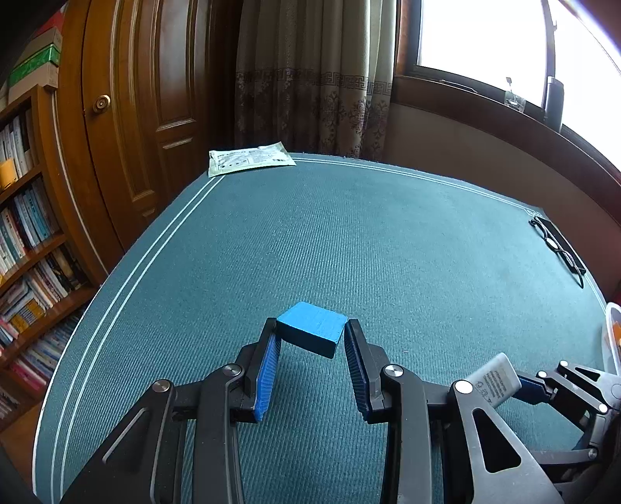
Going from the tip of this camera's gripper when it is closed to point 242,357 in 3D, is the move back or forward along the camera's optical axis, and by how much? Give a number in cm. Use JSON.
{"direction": "back", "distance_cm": 4.3}

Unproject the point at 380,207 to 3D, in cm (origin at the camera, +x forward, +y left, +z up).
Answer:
(29.1, -8.9, 7.1)

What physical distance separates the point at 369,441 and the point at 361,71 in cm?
83.8

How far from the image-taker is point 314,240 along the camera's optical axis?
0.770 feet

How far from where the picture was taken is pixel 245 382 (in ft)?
0.243

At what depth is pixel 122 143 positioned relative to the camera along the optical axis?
0.608 m

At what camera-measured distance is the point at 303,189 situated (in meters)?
0.312

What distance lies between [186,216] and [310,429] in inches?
10.11

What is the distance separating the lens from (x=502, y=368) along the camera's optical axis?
97 mm

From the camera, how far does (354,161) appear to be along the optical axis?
0.411m

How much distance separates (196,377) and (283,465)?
0.251ft

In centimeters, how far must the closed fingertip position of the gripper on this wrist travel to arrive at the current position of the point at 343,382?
4.5

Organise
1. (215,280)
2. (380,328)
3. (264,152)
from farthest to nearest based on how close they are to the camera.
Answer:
(264,152) > (215,280) > (380,328)

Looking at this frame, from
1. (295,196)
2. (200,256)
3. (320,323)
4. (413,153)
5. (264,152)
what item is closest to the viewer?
(320,323)

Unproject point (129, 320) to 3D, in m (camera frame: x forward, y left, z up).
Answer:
(0.149, 0.148, -0.047)

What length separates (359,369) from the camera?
0.083 metres

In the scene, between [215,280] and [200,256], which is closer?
[215,280]

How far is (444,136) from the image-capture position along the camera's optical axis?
1.979 ft

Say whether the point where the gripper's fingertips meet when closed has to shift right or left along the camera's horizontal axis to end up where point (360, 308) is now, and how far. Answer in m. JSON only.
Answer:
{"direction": "right", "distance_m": 0.039}

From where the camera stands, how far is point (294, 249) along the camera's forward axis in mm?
222

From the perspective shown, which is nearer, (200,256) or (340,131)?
(200,256)

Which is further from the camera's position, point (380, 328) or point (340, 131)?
point (340, 131)

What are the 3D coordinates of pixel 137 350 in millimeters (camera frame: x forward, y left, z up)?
(133, 127, -64)

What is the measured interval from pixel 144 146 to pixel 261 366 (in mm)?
1016

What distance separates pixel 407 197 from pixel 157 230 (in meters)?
0.334

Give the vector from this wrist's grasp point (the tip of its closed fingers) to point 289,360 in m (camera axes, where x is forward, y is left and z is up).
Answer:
(0.014, 0.013, -0.028)

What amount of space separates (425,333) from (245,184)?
290 mm
